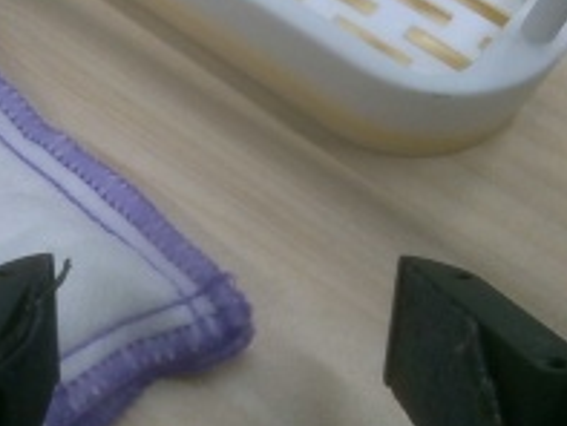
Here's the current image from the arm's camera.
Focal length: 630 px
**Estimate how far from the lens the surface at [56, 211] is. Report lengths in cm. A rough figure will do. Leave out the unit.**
14

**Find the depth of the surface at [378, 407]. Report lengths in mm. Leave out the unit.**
137

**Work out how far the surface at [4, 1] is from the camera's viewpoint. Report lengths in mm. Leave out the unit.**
171

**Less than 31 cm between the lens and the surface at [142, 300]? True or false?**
true

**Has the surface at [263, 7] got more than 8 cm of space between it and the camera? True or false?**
true

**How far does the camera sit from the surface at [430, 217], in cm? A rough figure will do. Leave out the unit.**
16

